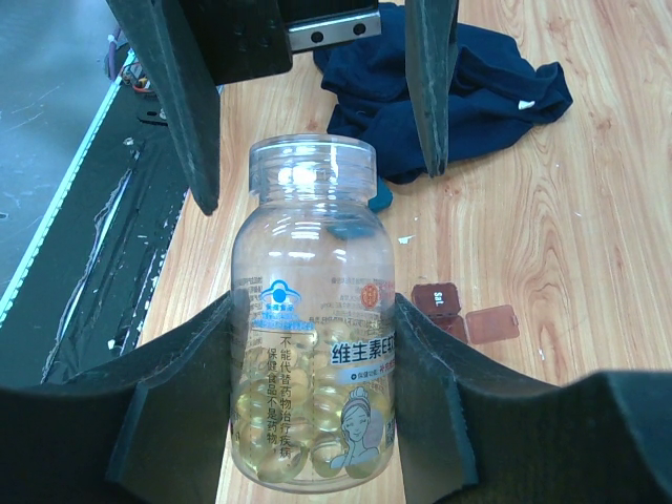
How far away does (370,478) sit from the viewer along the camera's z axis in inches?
4.18

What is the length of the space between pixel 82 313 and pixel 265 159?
32.6cm

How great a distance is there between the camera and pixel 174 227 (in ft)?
1.309

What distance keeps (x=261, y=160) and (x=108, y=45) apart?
52.5 centimetres

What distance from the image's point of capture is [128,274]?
0.374 m

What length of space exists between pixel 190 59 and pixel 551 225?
15.38 inches

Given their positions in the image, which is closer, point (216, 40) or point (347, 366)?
point (347, 366)

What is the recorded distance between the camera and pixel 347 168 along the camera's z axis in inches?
4.31

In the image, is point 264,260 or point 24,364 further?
point 24,364

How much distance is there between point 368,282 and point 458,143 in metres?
0.361

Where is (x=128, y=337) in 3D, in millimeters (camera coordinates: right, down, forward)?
(-175, 76, 349)

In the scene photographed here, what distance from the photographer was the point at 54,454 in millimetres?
53

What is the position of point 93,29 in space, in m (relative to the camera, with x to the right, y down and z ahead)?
(-0.306, -0.281, 0.517)

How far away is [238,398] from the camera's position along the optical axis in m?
0.110

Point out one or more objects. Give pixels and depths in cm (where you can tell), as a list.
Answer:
- container (436, 299): 35.1 cm
- clear bottle (313, 348)

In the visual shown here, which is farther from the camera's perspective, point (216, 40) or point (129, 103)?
point (129, 103)

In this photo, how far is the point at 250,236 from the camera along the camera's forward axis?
0.113m

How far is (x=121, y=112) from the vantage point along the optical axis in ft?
1.503
